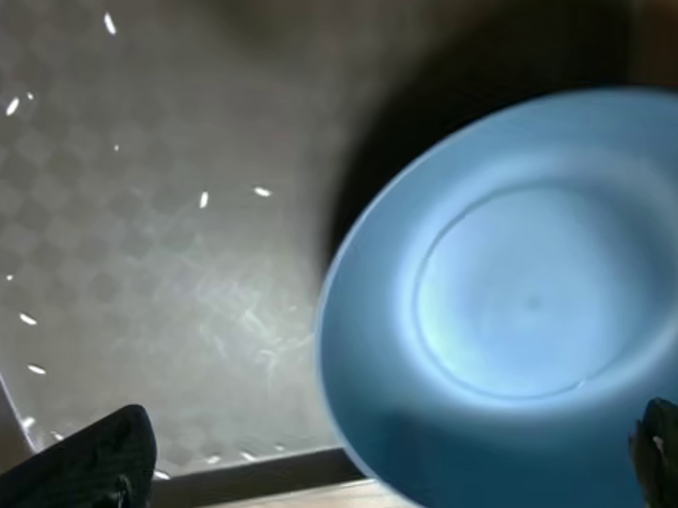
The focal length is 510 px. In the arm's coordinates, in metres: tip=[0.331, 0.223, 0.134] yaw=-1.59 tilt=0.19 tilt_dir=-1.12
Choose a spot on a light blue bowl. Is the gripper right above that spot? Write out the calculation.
Light blue bowl: at (583, 272)
Where the gripper would land: (339, 260)
Offset right in the picture ≈ 0.121 m
Offset up in the picture ≈ -0.024 m
Picture right, in the arm's axes = (cos(yaw), sin(yaw)) = (cos(-1.59), sin(-1.59)) = (-0.019, -1.000)
Picture up, in the arm's axes = (-sin(yaw), cos(yaw)) = (1.000, -0.019)
Move = offset right × picture right + offset up × picture up = 0.121 × (-0.019, -1.000) + (-0.024) × (1.000, -0.019) = (-0.026, -0.121) m
New position = tip + move = (0.331, 0.223) + (-0.026, -0.121) = (0.305, 0.102) m
Length of the move = √((-0.026)² + (-0.121)²) = 0.124 m
Lined up (within 0.02 m)? 0.124 ≥ 0.02, so no
